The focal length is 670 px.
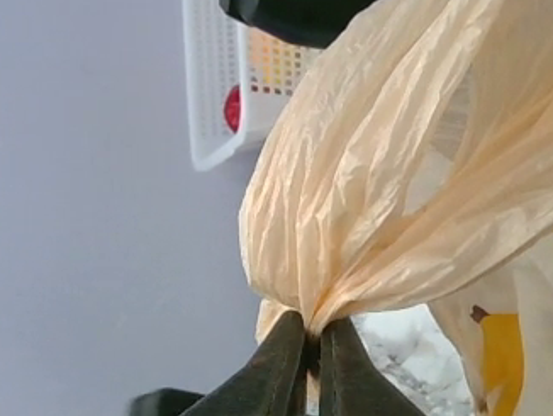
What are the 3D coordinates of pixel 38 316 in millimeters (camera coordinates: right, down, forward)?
(-295, 136, 857)

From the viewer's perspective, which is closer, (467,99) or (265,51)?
(467,99)

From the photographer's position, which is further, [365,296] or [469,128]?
[469,128]

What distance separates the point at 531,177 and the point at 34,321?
79.4 centimetres

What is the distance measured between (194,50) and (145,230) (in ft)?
0.820

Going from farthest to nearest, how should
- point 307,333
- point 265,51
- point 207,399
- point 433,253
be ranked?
point 265,51, point 433,253, point 307,333, point 207,399

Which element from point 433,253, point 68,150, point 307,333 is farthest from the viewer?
point 68,150

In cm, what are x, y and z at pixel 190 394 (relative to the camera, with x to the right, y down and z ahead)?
(-2.4, 5.3, 18.9)

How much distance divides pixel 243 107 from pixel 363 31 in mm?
520

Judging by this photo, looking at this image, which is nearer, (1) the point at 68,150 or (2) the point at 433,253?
(2) the point at 433,253

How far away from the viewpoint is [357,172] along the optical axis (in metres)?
0.152

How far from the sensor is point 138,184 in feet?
3.048

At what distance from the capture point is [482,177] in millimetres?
166

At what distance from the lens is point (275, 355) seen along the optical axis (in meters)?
0.114

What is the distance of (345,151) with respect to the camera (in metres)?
0.154

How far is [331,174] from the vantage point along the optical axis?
15.4 centimetres

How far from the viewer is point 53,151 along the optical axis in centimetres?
90.6

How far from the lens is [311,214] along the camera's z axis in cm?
15.0

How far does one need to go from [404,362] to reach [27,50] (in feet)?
2.154

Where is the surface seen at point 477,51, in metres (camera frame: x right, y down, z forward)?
(0.049, -0.038, 0.160)

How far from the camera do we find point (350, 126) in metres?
0.157

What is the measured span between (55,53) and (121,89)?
0.095 metres

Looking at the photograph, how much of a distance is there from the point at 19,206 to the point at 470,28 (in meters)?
0.812
